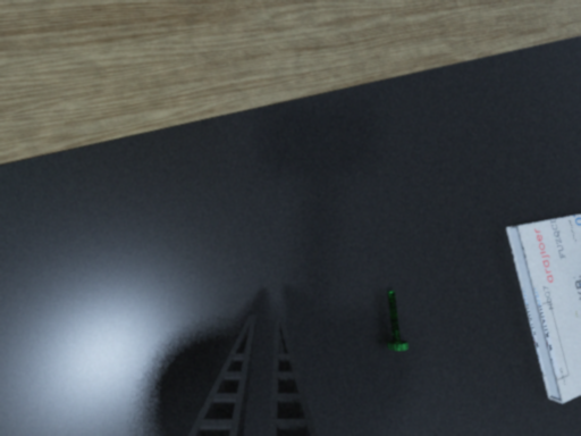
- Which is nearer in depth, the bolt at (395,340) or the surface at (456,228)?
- The bolt at (395,340).
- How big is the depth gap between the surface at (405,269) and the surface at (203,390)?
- About 5.6 cm.
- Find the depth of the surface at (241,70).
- About 124.6 cm.
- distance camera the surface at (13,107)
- About 98.1 cm.
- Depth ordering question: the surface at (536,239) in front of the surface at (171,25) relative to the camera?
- Yes.
